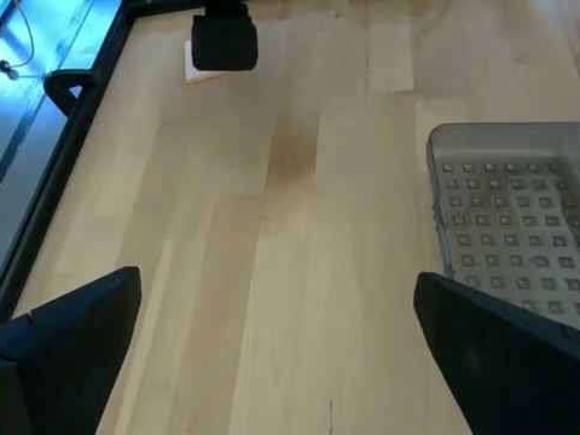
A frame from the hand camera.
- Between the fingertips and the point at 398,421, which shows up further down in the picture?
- the point at 398,421
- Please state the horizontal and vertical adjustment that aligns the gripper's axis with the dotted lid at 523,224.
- right: 20.6 cm, down: 4.9 cm
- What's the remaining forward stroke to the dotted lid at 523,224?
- 18.5 cm
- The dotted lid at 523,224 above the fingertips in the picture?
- yes
